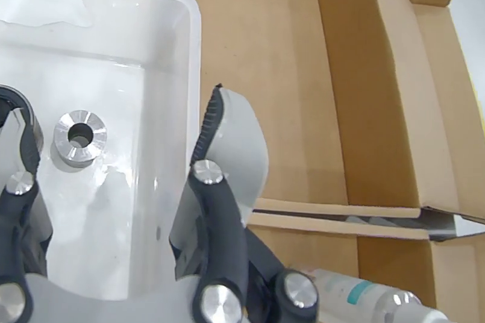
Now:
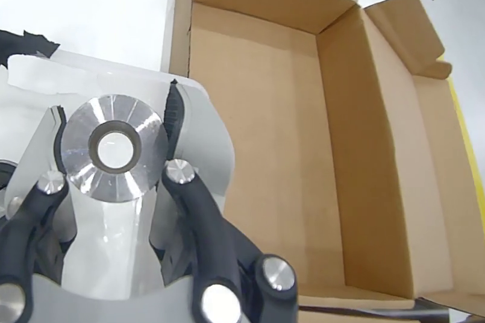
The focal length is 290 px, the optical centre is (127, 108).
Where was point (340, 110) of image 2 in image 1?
[338, 35]
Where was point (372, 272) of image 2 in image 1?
[375, 187]
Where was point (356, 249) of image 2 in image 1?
[358, 169]
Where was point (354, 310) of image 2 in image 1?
[358, 217]
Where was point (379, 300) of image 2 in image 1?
[383, 208]
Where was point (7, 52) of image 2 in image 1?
out of view
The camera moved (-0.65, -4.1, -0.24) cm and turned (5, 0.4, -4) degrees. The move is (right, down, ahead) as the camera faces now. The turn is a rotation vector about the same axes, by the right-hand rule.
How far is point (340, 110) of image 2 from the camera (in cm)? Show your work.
Same point in image 1: (338, 35)
Lens distortion: too large to triangulate
Depth by eye ≈ 32.7 cm
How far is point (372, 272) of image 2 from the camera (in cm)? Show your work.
Same point in image 1: (375, 187)
Lens distortion: too large to triangulate
Depth by eye ≈ 25.0 cm
